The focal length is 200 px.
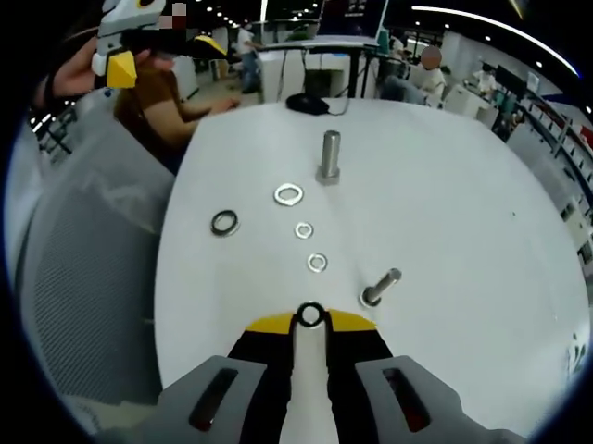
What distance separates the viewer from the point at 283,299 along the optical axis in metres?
0.163

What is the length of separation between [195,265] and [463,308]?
0.289 metres

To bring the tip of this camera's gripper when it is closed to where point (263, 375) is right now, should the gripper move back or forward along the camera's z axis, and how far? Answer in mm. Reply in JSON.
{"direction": "back", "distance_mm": 74}

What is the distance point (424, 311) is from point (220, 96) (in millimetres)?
4236

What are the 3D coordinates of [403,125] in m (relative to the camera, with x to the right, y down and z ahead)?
(0.235, -0.237, 0.377)

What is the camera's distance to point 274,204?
22.7cm

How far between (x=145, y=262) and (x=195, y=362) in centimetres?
15.8

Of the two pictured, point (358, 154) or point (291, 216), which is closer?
point (291, 216)

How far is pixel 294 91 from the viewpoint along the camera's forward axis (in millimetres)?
1661

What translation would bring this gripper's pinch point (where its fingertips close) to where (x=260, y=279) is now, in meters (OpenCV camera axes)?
(-0.043, -0.012, 0.048)

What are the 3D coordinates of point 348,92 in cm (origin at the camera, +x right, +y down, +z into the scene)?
(19.2, -56.7, 67.9)

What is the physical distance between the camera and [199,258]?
0.185 meters

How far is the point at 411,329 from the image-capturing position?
5.50 inches

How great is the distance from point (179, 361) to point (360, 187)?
0.284m

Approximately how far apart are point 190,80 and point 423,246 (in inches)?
209.81

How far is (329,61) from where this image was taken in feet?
4.579

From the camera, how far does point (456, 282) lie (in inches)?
6.36

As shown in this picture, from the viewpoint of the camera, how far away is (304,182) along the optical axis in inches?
9.80

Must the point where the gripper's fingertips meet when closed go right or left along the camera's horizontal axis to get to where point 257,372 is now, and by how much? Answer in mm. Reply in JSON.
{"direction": "left", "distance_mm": 20}

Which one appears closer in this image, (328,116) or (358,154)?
(358,154)

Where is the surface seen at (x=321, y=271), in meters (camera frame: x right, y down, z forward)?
(0.017, 0.042, 0.178)

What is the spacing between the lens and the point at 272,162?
27.7 cm

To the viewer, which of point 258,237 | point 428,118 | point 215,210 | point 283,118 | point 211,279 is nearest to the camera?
point 211,279

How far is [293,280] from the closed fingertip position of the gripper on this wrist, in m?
0.051

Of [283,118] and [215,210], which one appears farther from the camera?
[283,118]

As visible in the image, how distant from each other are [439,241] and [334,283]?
0.139 metres

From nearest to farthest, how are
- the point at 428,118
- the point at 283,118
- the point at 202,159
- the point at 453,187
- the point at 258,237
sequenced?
the point at 258,237 < the point at 453,187 < the point at 202,159 < the point at 283,118 < the point at 428,118
